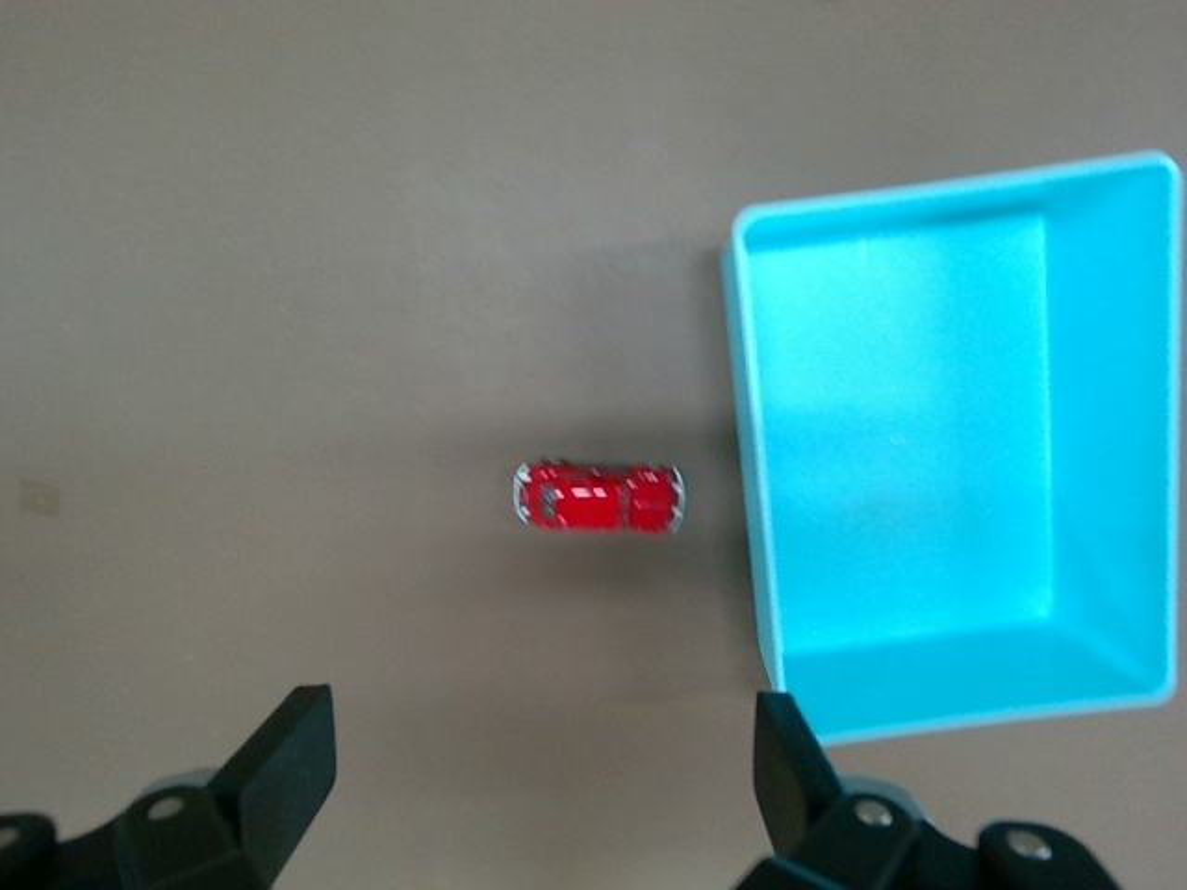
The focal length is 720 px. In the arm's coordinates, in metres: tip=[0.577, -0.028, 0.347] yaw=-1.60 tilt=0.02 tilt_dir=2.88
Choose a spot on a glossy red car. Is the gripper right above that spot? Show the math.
Glossy red car: pixel (559, 492)
Spot straight below the gripper: (580, 467)
Error right in the picture ≈ -0.014 m
Error up in the picture ≈ -0.012 m
Picture right, in the arm's axes = (cos(yaw), sin(yaw)) = (cos(-1.60), sin(-1.60)) = (-0.029, -1.000)
Picture up, in the arm's axes = (-sin(yaw), cos(yaw)) = (1.000, -0.029)
Move = error right × picture right + error up × picture up = -0.014 × (-0.029, -1.000) + (-0.012) × (1.000, -0.029) = (-0.012, 0.014) m
Target = tip + move = (0.577, -0.028) + (-0.012, 0.014) = (0.565, -0.014) m
Distance to move = √((-0.012)² + 0.014²) = 0.018 m
Lined up (within 0.02 m)? 0.018 < 0.02, so yes
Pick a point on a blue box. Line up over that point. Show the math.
Blue box: pixel (954, 351)
Spot straight below the gripper: (580, 467)
Error right in the picture ≈ 0.261 m
Error up in the picture ≈ 0.078 m
Picture right, in the arm's axes = (cos(yaw), sin(yaw)) = (cos(-1.60), sin(-1.60)) = (-0.029, -1.000)
Picture up, in the arm's axes = (-sin(yaw), cos(yaw)) = (1.000, -0.029)
Move = error right × picture right + error up × picture up = 0.261 × (-0.029, -1.000) + 0.078 × (1.000, -0.029) = (0.070, -0.263) m
Target = tip + move = (0.577, -0.028) + (0.070, -0.263) = (0.647, -0.291) m
Distance to move = √(0.070² + (-0.263)²) = 0.272 m
Already lined up (within 0.02 m)? 0.272 ≥ 0.02, so no
